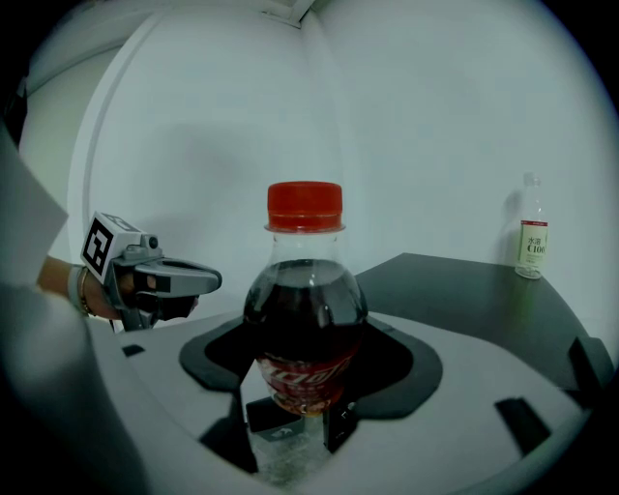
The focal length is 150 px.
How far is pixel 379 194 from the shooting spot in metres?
0.48

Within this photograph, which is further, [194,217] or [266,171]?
[266,171]

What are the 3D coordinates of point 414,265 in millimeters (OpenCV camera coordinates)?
(247, 52, 301)

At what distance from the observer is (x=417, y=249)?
1.300 feet

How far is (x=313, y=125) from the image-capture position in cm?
57.4

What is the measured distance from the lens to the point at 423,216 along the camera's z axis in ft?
1.21

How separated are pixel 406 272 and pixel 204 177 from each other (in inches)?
24.10

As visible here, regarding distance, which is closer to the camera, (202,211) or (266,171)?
(202,211)

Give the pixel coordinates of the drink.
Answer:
(305, 308)

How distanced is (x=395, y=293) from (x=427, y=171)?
1.242 ft

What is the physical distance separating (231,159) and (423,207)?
630 mm

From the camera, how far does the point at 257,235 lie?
49.4 centimetres

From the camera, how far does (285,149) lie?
52.1 centimetres

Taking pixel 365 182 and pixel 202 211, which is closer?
pixel 202 211

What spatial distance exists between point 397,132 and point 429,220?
303 mm

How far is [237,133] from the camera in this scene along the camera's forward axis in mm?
418

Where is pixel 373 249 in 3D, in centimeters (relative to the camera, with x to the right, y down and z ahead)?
(24.6, 2.4, 53.6)

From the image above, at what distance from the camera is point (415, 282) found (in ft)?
0.71
